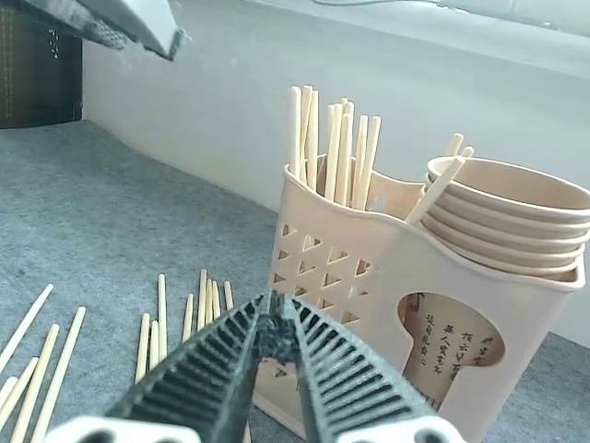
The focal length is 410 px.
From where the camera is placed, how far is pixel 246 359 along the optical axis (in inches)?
3.85

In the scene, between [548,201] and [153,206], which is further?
[153,206]

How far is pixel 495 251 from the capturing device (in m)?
0.17

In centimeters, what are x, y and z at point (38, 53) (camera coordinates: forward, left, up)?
(60.9, 39.0, 24.8)

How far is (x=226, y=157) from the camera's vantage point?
57.7 cm

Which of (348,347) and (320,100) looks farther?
(320,100)

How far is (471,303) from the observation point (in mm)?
180

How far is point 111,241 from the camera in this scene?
0.41 meters

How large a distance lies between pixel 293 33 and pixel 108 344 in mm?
381

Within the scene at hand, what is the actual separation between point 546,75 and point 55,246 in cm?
47.2

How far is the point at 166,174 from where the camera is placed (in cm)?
58.7

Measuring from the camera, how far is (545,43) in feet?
1.18

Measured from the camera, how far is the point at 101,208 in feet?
1.51

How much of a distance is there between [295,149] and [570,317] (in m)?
0.37

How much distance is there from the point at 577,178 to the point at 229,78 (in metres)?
0.41

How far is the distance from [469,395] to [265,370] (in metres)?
0.12

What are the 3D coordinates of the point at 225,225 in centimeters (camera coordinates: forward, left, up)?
(48.7, 9.3, -0.4)

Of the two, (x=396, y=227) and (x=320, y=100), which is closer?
(x=396, y=227)

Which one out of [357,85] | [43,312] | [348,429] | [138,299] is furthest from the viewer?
[357,85]

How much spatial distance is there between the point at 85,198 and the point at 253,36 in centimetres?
27.6

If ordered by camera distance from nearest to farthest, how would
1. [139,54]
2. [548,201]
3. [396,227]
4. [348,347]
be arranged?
[348,347] → [396,227] → [548,201] → [139,54]

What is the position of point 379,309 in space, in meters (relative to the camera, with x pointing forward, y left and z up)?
(0.206, -0.037, -0.043)

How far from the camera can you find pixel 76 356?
0.900 ft
